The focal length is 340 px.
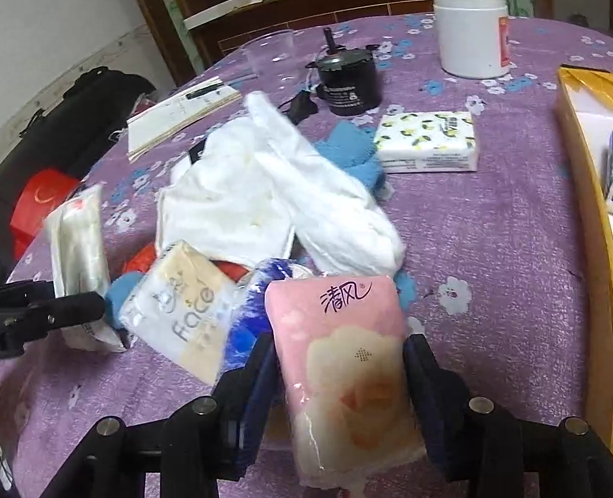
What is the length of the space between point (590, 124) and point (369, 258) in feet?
0.772

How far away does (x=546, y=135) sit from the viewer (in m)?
0.207

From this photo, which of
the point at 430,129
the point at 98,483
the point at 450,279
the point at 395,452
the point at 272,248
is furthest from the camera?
the point at 430,129

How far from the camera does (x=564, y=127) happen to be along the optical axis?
19.4 centimetres

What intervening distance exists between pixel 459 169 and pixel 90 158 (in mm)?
1355

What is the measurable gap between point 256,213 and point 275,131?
0.179 feet

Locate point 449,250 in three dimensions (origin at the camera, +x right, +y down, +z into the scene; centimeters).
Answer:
(7.8, 0.0, 17.3)

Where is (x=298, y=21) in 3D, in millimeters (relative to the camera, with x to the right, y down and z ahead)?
(-53, -871, 1080)

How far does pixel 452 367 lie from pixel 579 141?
15.4 centimetres

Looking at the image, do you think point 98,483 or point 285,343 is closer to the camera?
point 98,483

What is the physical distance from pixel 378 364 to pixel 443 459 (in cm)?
4.4

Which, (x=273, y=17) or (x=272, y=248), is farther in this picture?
(x=273, y=17)

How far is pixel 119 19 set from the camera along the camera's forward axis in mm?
1287

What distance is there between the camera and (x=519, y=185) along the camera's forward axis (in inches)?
7.20

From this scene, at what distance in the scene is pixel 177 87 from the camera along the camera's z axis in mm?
1573

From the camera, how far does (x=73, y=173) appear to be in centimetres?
105.8

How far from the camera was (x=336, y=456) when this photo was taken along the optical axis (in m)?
0.090

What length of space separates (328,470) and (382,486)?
36 millimetres

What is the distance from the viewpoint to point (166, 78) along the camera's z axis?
1608 mm

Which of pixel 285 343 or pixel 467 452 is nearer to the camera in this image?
pixel 467 452

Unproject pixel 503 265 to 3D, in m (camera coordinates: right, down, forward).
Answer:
(0.102, 0.008, 0.154)

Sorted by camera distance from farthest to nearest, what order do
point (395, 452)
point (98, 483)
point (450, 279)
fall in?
point (450, 279), point (395, 452), point (98, 483)

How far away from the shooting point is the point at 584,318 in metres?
0.116
